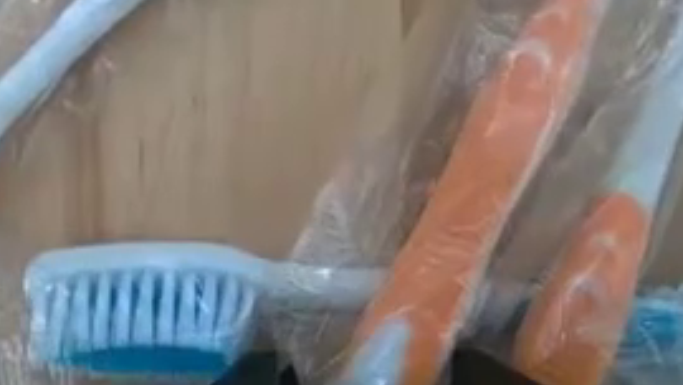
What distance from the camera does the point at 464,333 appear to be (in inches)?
4.22

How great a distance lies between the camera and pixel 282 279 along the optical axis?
4.23 inches

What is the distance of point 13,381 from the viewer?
4.23 inches

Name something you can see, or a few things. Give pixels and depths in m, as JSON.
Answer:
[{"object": "orange-handled toothbrush", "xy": [476, 203], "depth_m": 0.104}]

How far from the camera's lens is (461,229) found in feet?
0.341

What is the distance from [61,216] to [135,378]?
0.024m

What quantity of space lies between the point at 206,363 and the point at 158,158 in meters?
0.028

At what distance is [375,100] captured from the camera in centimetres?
11.2

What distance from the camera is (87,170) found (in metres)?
0.109

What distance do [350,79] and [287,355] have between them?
0.038 m

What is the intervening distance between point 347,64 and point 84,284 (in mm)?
45

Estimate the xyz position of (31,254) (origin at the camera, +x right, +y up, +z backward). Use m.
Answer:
(-0.042, -0.008, -0.109)

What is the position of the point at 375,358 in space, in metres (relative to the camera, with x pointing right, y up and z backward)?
(0.004, -0.021, -0.104)

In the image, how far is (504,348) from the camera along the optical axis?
109 mm

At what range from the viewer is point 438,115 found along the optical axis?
0.365ft
